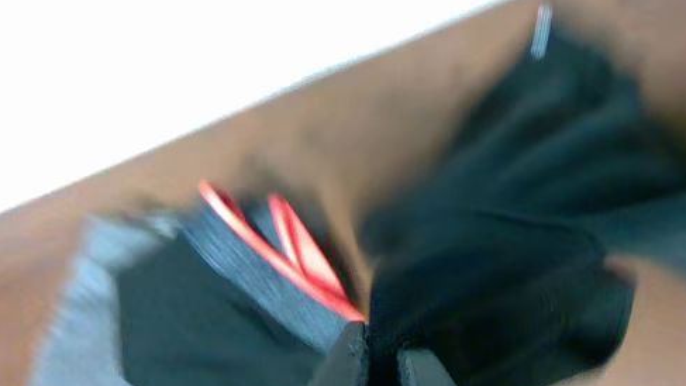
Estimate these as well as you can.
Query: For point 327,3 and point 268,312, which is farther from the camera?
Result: Point 327,3.
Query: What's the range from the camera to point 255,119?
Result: Approx. 0.639 metres.
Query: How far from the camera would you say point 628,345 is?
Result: Approx. 0.400 metres.
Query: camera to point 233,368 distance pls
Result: Approx. 0.397 metres.
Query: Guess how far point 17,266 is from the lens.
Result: Approx. 0.651 metres.
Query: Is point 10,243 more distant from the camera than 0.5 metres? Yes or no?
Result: Yes.
